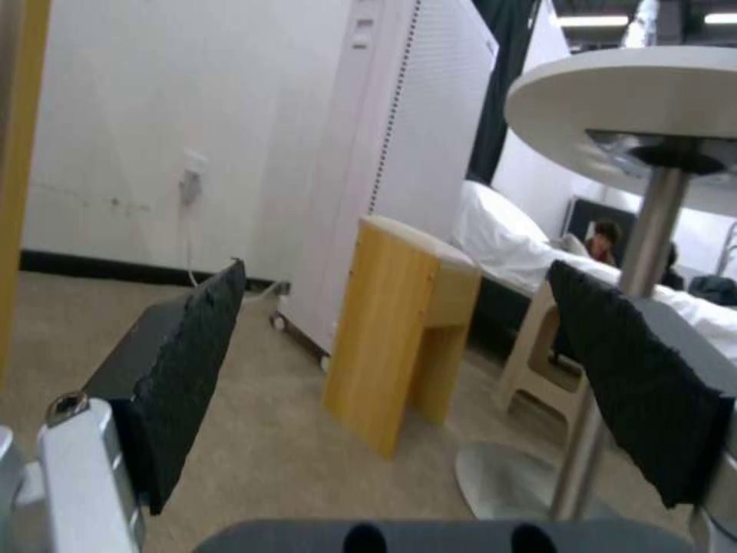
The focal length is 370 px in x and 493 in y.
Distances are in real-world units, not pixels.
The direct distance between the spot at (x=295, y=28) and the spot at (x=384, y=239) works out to 99 cm.
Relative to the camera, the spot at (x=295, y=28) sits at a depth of 155 cm.
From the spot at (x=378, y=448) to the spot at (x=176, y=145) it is 106 cm.
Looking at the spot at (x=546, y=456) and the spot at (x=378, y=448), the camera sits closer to the spot at (x=378, y=448).
